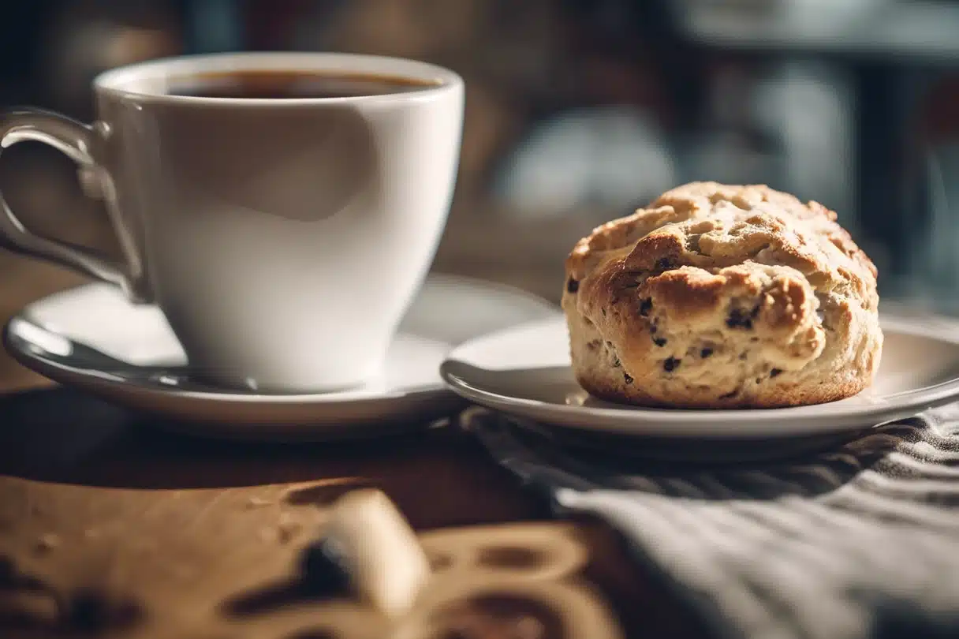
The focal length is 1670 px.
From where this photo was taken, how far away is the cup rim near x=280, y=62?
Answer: 17.1 inches
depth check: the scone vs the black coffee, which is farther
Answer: the black coffee
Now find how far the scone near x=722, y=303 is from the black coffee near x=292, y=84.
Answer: 6.0 inches
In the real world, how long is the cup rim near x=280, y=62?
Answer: 3.6 inches
